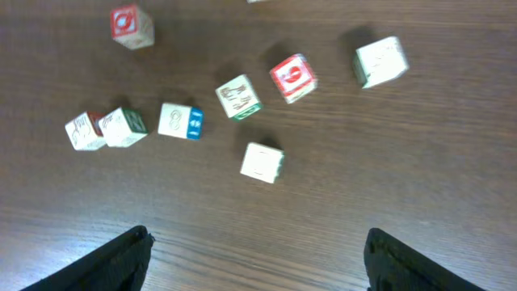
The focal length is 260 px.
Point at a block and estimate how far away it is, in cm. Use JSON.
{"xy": [293, 76], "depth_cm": 23.3}
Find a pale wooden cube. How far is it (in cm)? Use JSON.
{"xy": [123, 126], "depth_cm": 26.5}
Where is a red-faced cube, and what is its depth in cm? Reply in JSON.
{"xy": [132, 23], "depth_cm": 26.8}
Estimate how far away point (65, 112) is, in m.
0.32
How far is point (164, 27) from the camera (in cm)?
29.5
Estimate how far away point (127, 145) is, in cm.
29.1
